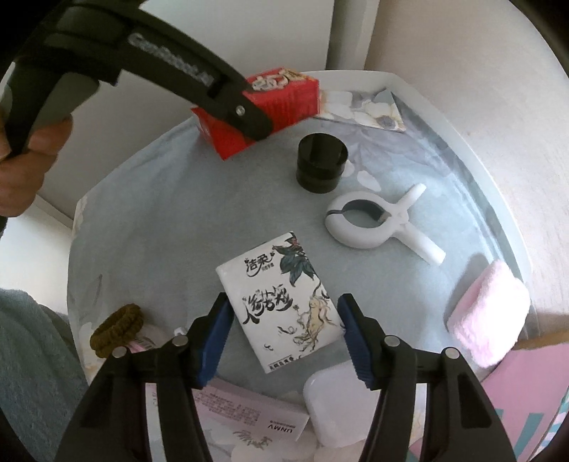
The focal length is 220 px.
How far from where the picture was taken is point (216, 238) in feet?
0.562

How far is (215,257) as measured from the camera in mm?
165

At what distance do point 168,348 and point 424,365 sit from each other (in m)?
0.098

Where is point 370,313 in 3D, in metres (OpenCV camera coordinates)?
(0.065, 0.054, 0.151)

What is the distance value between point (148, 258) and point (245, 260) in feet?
0.367

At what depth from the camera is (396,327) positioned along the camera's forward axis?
14.7 centimetres

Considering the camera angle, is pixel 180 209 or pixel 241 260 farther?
pixel 180 209

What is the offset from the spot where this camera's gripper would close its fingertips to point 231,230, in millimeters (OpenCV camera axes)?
(-45, -46, 45)

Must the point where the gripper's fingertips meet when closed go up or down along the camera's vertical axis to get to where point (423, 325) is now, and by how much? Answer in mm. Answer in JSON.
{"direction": "down", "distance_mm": 34}

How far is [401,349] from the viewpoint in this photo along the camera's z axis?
0.219 feet

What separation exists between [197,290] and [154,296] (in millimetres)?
41

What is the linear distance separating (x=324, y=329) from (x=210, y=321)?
53 mm

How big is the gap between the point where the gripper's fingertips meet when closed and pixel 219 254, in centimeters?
6.9

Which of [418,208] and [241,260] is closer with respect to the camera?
[241,260]

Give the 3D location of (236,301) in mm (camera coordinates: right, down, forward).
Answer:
(-24, 30, 104)

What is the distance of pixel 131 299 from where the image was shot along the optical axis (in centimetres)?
15.0

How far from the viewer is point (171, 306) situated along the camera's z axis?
149 mm

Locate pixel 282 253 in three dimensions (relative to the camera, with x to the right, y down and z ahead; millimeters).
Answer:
(-1, 6, 114)

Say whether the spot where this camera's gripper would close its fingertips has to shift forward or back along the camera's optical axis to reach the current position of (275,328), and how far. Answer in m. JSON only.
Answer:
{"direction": "back", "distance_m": 0.030}

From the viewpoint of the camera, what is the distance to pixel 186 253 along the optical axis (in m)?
0.167

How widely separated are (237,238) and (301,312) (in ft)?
0.300

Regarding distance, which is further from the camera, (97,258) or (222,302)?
(97,258)

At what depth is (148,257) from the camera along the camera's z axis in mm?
164

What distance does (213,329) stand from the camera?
0.083 metres

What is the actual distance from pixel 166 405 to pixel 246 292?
0.225 ft
